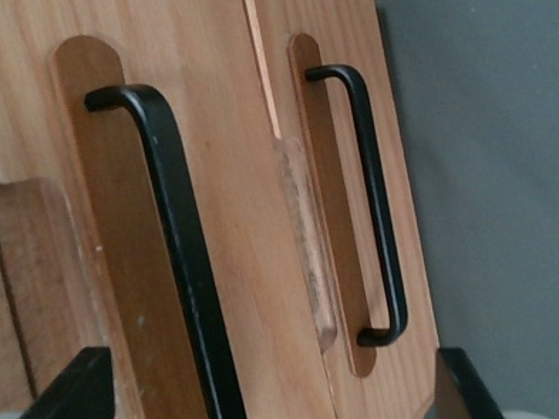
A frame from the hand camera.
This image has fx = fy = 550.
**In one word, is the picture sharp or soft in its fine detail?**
Soft

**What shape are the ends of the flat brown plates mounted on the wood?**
The ends of the plates are rounded.

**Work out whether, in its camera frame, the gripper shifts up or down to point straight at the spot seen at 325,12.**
up

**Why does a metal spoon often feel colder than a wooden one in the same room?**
Metal conducts heat away from your hand faster than wood does, so it feels colder even at the same temperature.

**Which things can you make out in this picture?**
There are light wooden panels, two black bar handles on brown backing plates, a grey surface on the right, and dark gripper fingertips at the bottom.

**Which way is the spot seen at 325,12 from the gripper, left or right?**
right

